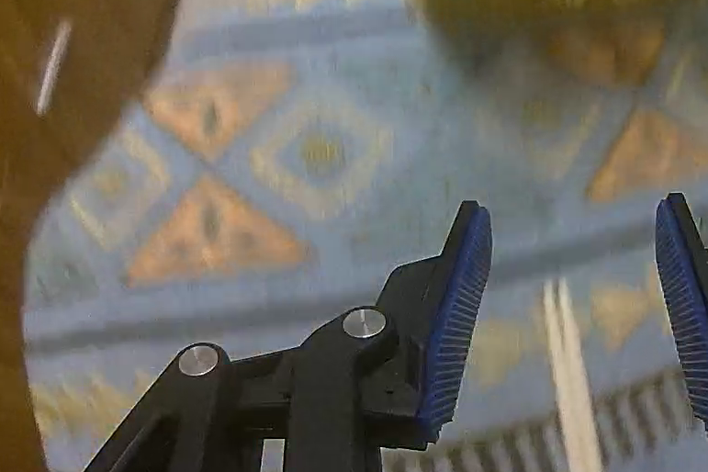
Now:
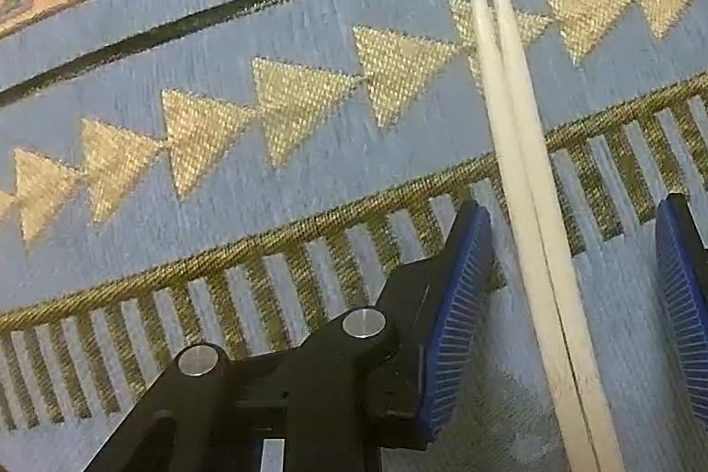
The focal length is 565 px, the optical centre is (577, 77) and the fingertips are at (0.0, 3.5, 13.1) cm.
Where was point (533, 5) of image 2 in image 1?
[586, 307]
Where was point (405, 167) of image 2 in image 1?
[498, 414]
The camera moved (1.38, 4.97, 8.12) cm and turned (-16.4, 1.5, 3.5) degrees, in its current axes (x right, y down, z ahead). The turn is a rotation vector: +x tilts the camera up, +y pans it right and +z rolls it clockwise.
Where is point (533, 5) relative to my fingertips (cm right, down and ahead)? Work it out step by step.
In image 1: (586, 307)
Lens distortion: too large to triangulate
Estimated depth ≈ 15.6 cm
Right of the camera = (x − centre x) × depth ÷ focal length = (533 − 577) × 15.6 ÷ 565 = -1.2 cm
Down from the camera = (y − centre y) × depth ÷ focal length = (5 − 77) × 15.6 ÷ 565 = -2.0 cm
Offset = (right, down, depth) − fingertips = (-1.2, -2.0, 15.6) − (0.0, 3.5, 13.1) = (-1.2, -5.5, 2.5) cm
Between the fingers? no
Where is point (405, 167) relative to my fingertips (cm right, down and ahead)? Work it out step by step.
In image 1: (498, 414)
Lens distortion: significant, but it mostly cancels in the depth
With the camera's turn undone = (498, 414) rotated by (16.4, -1.5, -3.5) degrees = (507, 227)
Shift in x = 507 − 405 = 102 px
Pixels from centre = 507 − 577 = -70 px
Depth = (focal length × move right − pixels from centre × move ahead) ÷ shift = (565 × 1.38 − (-70) × 8.12) ÷ 102 = (779.7 − (-568.4)) ÷ 102 = 1348.1 ÷ 102 = 13.2 cm
Right of the camera ≈ -4.2 cm
Down from the camera ≈ 2.2 cm
Offset = (right, down, depth) − fingertips = (-4.2, 2.2, 13.2) − (0.0, 3.5, 13.1) = (-4.2, -1.3, 0.1) cm
Between the fingers? maybe
